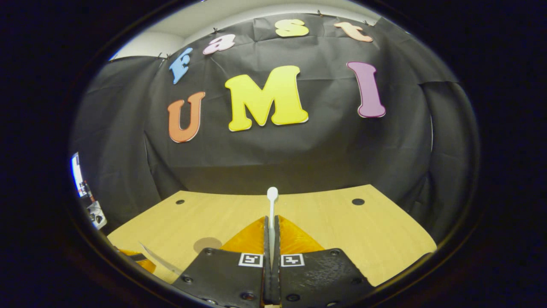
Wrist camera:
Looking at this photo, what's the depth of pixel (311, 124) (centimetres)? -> About 52.8 cm
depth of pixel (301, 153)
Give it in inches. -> About 21.8 in
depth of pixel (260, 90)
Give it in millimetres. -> About 553 mm
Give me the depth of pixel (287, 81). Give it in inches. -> About 20.6 in
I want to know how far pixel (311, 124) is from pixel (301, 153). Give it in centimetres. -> About 13.9 cm
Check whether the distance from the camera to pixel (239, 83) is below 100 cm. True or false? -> True
